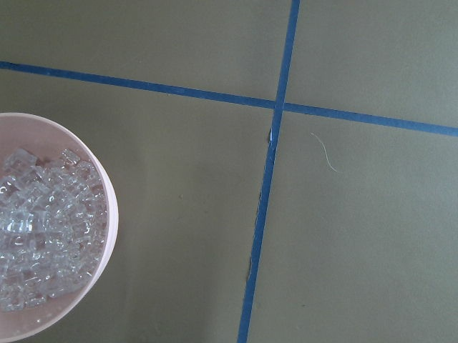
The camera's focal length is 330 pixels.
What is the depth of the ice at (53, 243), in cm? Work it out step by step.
Actual size ≈ 14.3 cm
Endpoints: (53, 161), (53, 297)
Apparent size = 297 - 161 = 136 px
Depth = focal length × actual size / apparent size = 330 × 14.3 / 136 = 34.7 cm
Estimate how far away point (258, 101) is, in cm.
39.9
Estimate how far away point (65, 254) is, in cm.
33.9
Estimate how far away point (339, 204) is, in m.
0.378
